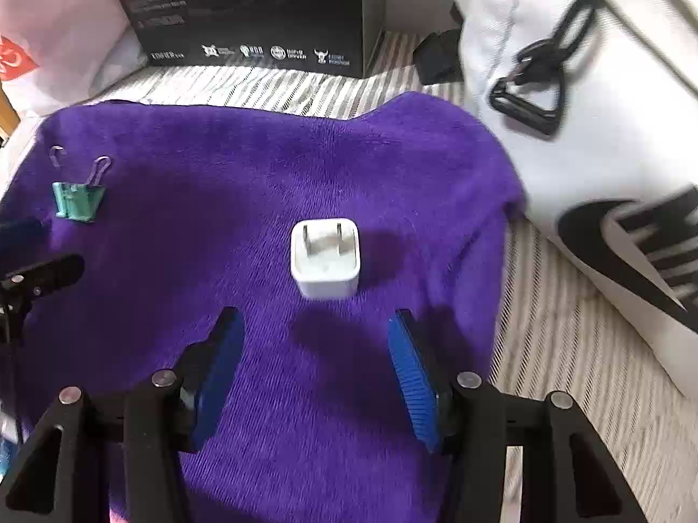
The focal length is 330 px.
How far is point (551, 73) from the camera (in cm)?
9.0
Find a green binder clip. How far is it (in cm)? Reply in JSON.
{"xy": [79, 202], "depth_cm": 18.1}
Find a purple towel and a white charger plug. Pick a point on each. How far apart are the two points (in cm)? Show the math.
Purple towel: pixel (314, 468), depth ≈ 11.7 cm
White charger plug: pixel (326, 247), depth ≈ 13.2 cm
Gap in the image plane ≈ 9.6 cm
Depth gap = 13.2 - 11.7 = 1.5 cm
Distance = sqrt(gap in the image plane^2 + depth gap^2) = sqrt(9.6^2 + 1.5^2) = 9.7 cm
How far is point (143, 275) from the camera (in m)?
0.166
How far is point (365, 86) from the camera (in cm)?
22.3
